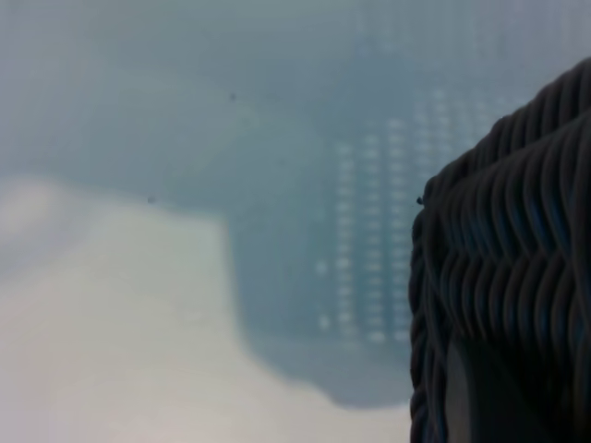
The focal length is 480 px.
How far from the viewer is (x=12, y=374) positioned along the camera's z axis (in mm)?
175

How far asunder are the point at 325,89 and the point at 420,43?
4.8cm

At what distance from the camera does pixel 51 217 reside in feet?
0.577

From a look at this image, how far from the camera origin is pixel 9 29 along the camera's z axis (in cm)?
16.7

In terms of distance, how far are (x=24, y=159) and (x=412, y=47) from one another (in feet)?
0.526

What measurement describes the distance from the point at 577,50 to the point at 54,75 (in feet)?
0.750

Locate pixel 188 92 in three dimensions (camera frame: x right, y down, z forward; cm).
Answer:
(-4.4, -4.5, 18.5)

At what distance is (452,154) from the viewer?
0.214 metres

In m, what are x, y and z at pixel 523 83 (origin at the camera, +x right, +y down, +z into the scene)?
(0.103, -0.058, 0.223)

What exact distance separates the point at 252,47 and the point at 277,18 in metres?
0.016

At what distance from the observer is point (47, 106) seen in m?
0.172

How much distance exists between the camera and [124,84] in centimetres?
17.9

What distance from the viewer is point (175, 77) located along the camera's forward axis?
0.184m

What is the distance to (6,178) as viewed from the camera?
16.9 centimetres

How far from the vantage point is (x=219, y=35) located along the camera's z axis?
0.614 ft

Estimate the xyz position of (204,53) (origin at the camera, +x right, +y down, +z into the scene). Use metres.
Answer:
(-0.038, -0.061, 0.186)

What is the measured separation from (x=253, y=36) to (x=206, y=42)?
1.9 cm
